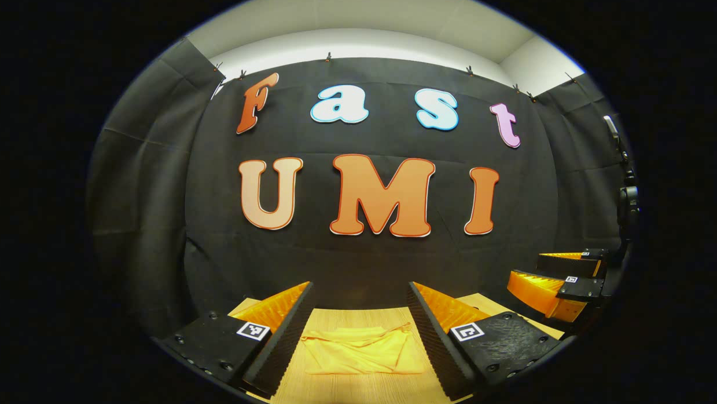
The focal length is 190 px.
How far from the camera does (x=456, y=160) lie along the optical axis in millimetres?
688

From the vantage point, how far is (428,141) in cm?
69.3

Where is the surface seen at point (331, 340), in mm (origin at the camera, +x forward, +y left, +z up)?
(441, 92, -514)

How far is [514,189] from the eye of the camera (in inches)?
27.38

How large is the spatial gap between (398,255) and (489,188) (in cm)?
53.3

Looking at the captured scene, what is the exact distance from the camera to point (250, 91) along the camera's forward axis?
681 mm

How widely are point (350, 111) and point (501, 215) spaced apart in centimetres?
87.6

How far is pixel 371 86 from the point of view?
0.69m

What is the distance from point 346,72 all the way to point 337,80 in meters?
0.08

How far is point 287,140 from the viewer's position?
67.5cm

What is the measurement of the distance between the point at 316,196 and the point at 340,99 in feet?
1.57

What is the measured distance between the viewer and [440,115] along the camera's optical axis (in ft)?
2.27

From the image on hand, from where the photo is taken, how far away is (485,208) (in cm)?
68.4

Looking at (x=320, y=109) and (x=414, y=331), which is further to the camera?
(x=320, y=109)

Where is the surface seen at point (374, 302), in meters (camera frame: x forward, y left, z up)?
(0.690, -0.069, -0.494)

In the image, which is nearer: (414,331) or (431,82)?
(414,331)

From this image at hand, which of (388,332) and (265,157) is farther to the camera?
(265,157)

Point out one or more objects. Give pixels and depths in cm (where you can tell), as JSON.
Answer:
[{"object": "yellow fabric shirt", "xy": [361, 355]}, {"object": "black cloth wall", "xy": [367, 259], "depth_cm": 68.5}, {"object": "light wooden worktop", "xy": [350, 393]}]
